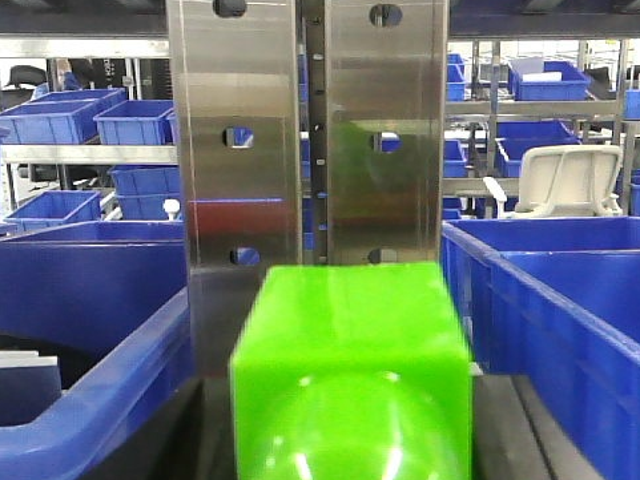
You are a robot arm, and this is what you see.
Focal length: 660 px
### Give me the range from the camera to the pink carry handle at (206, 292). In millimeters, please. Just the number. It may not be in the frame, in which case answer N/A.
N/A

### Point to the bright green block, then give the depth in millimeters. It may not be in the frame, in which case answer N/A.
(350, 368), 87 millimeters

